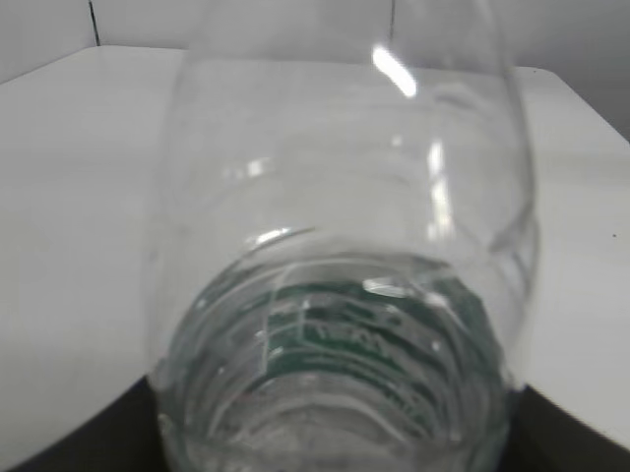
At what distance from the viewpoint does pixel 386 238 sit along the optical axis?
0.285 m

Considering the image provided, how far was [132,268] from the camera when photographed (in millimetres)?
262

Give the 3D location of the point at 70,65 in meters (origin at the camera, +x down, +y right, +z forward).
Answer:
(-0.188, -0.298, 0.595)

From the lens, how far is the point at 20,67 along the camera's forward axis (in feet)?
1.816

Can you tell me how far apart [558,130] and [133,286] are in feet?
1.294

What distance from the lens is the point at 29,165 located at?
360mm

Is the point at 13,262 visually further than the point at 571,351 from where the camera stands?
Yes

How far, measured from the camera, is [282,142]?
39.4 centimetres

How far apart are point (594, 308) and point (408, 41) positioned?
16.68 inches

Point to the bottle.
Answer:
(335,247)

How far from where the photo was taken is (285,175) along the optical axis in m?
0.350

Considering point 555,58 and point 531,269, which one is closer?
point 531,269

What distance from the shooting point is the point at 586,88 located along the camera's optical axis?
2.125 ft

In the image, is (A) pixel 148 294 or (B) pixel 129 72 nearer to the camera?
(A) pixel 148 294

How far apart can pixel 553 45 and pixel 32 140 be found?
60.5 cm

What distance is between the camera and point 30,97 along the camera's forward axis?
0.487 metres

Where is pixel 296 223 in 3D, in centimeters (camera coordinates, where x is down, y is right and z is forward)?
(0.2, -1.1, 29.7)

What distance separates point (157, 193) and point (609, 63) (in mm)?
597
